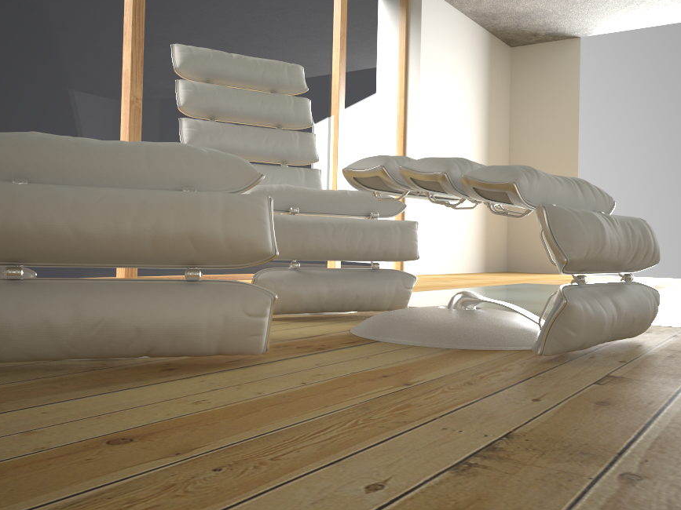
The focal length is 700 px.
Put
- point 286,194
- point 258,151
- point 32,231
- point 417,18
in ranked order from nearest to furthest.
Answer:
point 32,231 < point 286,194 < point 258,151 < point 417,18

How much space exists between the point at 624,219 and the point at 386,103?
430 centimetres

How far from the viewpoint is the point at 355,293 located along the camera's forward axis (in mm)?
2070

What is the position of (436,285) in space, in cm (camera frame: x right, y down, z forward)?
(58, 18, 422)

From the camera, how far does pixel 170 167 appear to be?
126 cm

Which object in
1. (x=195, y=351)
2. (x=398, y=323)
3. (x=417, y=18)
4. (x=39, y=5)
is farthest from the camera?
(x=417, y=18)

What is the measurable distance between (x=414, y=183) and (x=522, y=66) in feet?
21.3

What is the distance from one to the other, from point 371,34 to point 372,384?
480cm

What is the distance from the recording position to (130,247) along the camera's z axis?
1125 millimetres

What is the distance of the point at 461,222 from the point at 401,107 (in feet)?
4.36

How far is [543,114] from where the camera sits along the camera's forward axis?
737 cm

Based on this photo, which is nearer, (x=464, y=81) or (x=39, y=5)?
(x=39, y=5)

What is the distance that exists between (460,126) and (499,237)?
145 centimetres

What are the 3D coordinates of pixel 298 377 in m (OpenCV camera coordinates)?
(-0.07, 0.20, 1.12)

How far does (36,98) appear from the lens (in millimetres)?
3104

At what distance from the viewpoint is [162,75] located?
12.2 ft

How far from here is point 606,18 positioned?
6568 mm

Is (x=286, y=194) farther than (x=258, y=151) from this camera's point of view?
No

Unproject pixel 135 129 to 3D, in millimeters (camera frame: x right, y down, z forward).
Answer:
(-1050, -646, 3541)

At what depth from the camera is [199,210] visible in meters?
1.16

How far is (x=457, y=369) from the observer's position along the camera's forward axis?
4.02ft

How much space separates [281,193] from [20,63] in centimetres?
173

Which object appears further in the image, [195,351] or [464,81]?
[464,81]
